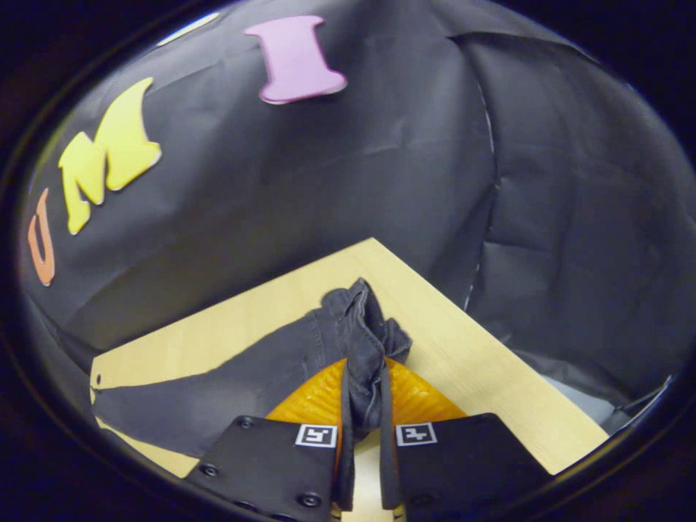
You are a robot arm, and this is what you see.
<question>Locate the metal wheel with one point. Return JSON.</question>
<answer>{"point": null}</answer>
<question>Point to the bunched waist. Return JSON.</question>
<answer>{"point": [362, 341]}</answer>
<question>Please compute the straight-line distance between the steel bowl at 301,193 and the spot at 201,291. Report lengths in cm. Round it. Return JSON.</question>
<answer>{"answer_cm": null}</answer>
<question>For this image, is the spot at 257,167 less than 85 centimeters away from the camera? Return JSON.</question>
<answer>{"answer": true}</answer>
